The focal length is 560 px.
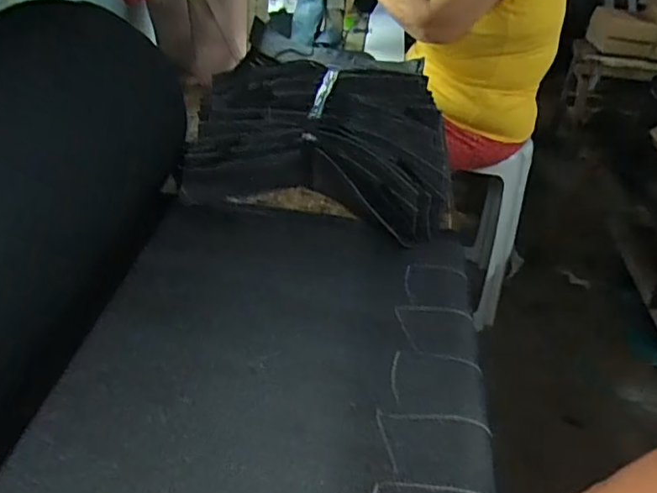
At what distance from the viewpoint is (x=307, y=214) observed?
779 millimetres

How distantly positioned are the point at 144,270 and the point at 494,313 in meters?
1.243

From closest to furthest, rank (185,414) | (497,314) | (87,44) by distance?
(185,414)
(87,44)
(497,314)

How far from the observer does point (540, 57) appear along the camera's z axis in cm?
125.9

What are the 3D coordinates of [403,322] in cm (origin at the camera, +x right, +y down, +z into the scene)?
(8.3, 8.4, 61.8)

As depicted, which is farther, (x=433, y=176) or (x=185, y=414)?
(x=433, y=176)

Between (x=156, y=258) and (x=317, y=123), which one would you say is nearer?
(x=156, y=258)

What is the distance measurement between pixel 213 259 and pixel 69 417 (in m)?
0.239

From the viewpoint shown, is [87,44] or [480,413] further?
[87,44]

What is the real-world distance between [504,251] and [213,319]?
1148 millimetres

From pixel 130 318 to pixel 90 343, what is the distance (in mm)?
45

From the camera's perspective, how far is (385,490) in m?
0.451

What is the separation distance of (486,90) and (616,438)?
939mm

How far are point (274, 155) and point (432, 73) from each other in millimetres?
637

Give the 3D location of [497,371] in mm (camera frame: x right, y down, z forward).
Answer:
(465, 344, 1548)

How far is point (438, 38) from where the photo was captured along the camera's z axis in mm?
1191

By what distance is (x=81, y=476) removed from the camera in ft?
1.470

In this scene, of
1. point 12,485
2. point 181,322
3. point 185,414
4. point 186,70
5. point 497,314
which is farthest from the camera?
point 497,314

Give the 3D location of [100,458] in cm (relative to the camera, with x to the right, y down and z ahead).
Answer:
(-18.8, 17.4, 46.3)

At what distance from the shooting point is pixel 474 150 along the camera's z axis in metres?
1.365

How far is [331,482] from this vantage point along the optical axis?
46.0 centimetres

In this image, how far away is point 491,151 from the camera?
1.373m

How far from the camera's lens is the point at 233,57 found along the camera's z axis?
109.8 centimetres
